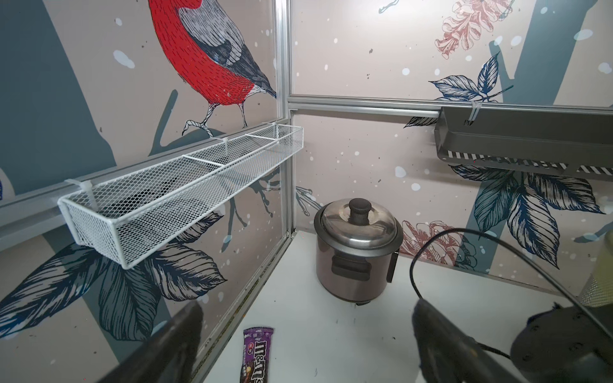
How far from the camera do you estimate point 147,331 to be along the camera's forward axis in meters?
0.354

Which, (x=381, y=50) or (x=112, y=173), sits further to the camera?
(x=381, y=50)

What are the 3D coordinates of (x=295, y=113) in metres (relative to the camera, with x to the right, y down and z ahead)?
(-0.029, -0.213, 0.666)

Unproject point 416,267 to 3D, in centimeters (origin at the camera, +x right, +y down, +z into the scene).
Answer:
(33.0, 22.1, 63.5)

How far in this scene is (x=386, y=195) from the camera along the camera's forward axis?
2.201ft

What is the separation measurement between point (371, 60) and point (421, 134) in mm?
223

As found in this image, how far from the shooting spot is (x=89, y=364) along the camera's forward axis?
284 mm

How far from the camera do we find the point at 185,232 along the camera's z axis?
0.402 metres

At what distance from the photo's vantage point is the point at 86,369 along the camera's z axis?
0.921 feet

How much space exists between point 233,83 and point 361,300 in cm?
53.1

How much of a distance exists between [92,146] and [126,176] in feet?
0.164

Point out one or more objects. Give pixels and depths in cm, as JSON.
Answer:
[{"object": "rice cooker", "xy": [357, 251], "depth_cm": 43.4}]

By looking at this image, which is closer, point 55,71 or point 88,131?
point 55,71

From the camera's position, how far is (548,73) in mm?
454

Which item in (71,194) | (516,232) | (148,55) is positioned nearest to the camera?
(71,194)

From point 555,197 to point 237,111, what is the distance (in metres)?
0.789

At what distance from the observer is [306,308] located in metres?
0.516

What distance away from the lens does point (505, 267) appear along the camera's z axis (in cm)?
61.7
